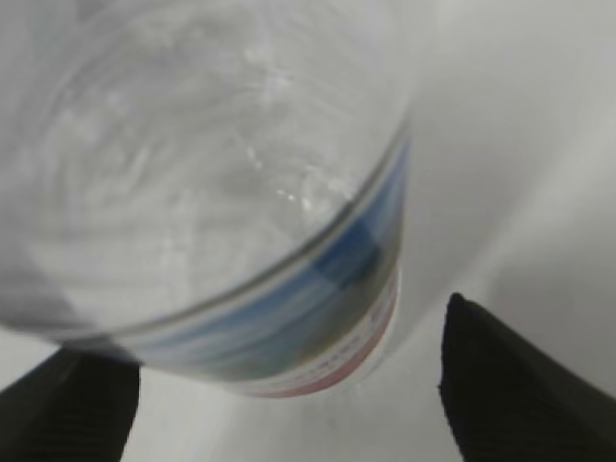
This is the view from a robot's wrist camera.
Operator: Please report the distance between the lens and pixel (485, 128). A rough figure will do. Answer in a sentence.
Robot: From where the picture was taken, pixel (485, 128) is about 189 mm away.
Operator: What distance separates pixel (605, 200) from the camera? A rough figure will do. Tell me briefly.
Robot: Pixel (605, 200) lies at roughly 174 mm from the camera.
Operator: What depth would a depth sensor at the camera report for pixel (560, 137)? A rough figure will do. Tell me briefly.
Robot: The distance from the camera to pixel (560, 137) is 185 mm.
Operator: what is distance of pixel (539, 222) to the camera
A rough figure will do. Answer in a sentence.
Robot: As far as I can tell, pixel (539, 222) is 174 mm from the camera.
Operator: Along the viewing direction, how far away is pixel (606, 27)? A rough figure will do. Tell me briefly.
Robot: From the lens, pixel (606, 27) is about 199 mm away.
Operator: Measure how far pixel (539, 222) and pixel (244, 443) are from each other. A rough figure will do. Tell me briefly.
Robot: As the crow flies, pixel (539, 222) to pixel (244, 443) is 114 mm.
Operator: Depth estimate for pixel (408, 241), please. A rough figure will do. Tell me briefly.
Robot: The photo places pixel (408, 241) at a depth of 177 mm.
